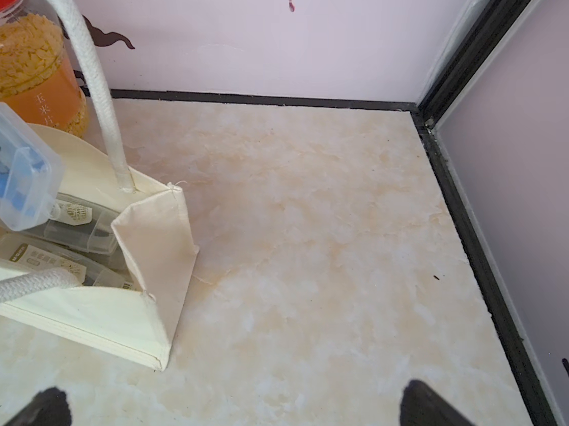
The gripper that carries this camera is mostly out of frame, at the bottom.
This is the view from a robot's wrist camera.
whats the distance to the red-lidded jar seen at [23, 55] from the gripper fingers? about 0.382 m
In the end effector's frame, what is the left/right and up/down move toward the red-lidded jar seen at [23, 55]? left: 0.216 m and up: 0.066 m
